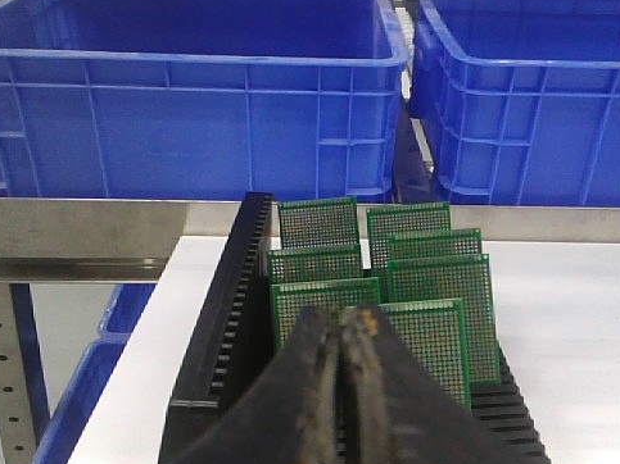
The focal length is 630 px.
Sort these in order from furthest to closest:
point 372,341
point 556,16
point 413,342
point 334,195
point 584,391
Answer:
point 556,16 > point 334,195 > point 584,391 > point 413,342 > point 372,341

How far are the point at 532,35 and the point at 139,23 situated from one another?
524 mm

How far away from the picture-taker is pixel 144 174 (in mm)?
610

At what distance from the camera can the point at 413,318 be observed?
328mm

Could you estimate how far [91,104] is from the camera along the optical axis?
0.568 m

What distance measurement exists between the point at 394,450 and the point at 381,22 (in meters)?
0.652

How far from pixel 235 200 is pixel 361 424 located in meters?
0.540

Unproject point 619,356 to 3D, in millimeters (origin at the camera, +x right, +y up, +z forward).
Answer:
(223, -90, 451)

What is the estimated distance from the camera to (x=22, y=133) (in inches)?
23.02

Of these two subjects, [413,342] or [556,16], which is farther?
[556,16]

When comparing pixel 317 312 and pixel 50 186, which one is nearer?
pixel 317 312

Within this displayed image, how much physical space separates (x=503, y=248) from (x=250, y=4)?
1.515ft

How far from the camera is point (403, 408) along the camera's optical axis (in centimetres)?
8.3

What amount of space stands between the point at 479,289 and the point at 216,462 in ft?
1.053

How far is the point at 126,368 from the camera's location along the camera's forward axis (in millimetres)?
446

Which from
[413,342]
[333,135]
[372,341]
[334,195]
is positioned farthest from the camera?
[334,195]

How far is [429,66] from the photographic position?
0.686m

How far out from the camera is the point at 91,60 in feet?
1.786

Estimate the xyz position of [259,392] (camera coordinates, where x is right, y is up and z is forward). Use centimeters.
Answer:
(-0.7, -2.3, 9.1)

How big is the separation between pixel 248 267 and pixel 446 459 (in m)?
0.312

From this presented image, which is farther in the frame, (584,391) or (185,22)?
(185,22)

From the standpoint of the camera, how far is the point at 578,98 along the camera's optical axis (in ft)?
1.837

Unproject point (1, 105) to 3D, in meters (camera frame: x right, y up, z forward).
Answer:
(-0.273, 0.113, 0.571)
